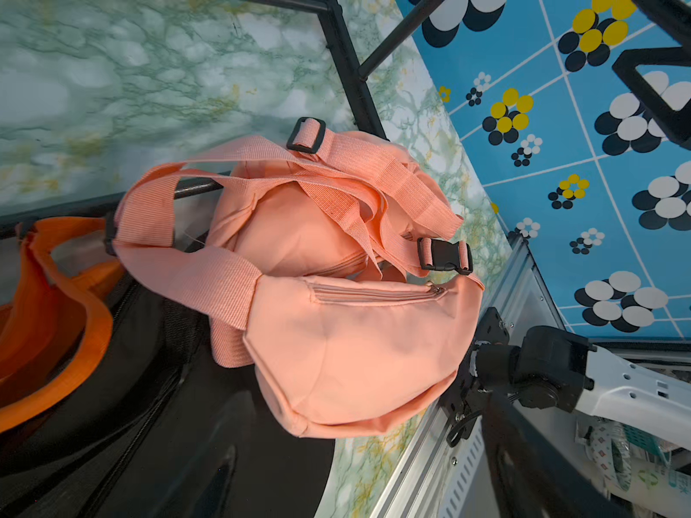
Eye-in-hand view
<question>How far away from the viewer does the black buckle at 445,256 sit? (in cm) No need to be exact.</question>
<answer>Depth: 32 cm.</answer>
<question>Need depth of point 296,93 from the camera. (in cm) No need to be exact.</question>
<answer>Roughly 36 cm.</answer>
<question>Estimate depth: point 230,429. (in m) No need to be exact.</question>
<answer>Roughly 0.08 m from the viewpoint.</answer>
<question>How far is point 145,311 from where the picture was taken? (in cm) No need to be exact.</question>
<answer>I'd say 22 cm.</answer>
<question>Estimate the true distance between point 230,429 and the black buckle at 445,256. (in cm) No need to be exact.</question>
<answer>Estimated: 29 cm.</answer>
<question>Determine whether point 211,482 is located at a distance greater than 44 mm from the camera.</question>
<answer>Yes</answer>
